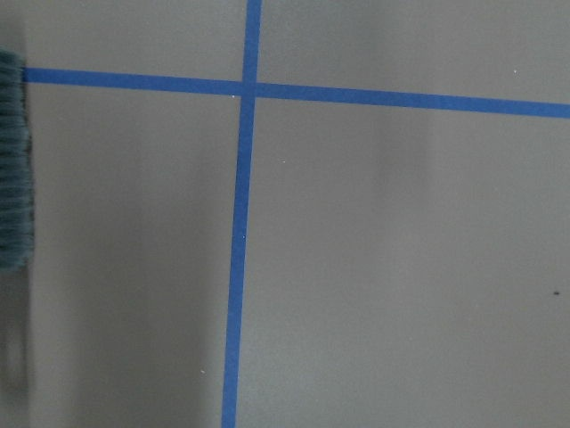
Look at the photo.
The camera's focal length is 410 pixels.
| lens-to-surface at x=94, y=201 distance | 29 centimeters |
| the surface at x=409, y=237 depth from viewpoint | 29 centimeters |
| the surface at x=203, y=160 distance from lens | 29 centimeters |
